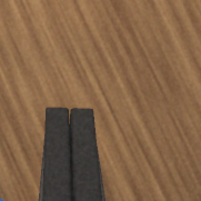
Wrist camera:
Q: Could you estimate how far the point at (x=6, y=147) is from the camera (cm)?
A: 14.7
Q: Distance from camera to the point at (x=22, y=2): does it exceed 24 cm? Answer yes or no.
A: No
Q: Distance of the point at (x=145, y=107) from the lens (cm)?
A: 14.9
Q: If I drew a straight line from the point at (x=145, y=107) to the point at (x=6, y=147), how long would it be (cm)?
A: 6.2
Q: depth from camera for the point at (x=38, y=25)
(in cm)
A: 14.8
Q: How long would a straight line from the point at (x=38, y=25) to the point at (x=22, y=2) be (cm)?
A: 1.2
